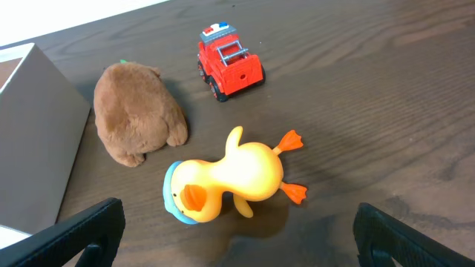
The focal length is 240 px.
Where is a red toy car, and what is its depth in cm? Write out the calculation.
Position in the image: (230, 67)
Opposite edges: (210, 26), (240, 89)
Apparent size = √((240 − 210)² + (89 − 26)²) = 70 px
Physical size ≈ 8.1 cm
Distance = focal length × physical size ÷ apparent size = 240 × 8.1 ÷ 70 = 27.8 cm
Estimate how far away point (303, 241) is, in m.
0.193
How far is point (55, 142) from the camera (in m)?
0.256
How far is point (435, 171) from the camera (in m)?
0.209
